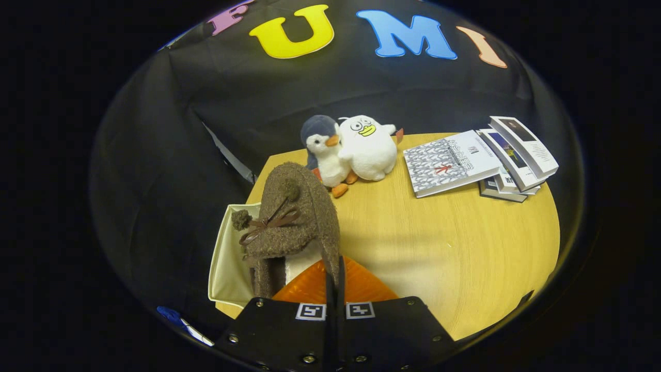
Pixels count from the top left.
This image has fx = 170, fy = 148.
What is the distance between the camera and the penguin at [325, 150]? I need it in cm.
38.6 cm.
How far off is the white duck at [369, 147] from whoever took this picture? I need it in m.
0.390 m.
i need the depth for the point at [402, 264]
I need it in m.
0.310 m.
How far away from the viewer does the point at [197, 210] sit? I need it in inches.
25.0 in.
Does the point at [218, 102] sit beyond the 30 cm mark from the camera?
Yep.
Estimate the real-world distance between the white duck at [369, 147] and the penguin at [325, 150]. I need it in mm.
107 mm.
